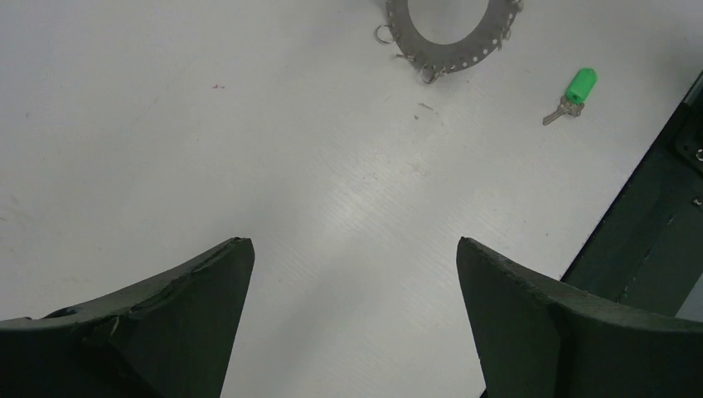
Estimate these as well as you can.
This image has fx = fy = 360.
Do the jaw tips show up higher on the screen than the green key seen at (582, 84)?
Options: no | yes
no
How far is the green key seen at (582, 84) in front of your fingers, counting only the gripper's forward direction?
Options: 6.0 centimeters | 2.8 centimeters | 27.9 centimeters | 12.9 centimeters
27.9 centimeters
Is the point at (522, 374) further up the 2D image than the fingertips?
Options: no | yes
no
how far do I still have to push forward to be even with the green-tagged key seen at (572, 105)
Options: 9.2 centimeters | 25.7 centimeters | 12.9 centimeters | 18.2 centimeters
25.7 centimeters
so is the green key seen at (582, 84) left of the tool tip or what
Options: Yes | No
No
